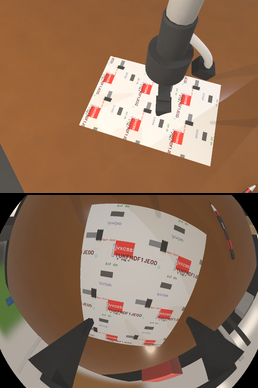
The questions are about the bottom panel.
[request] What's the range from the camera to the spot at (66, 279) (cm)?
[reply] Approx. 14.1cm
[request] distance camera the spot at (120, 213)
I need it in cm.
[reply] Approx. 9.4cm
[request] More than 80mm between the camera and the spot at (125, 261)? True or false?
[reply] True
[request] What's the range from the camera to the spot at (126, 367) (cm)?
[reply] Approx. 30.1cm
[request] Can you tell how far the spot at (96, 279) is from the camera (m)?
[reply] Approx. 0.139m
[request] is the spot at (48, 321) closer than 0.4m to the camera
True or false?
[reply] True
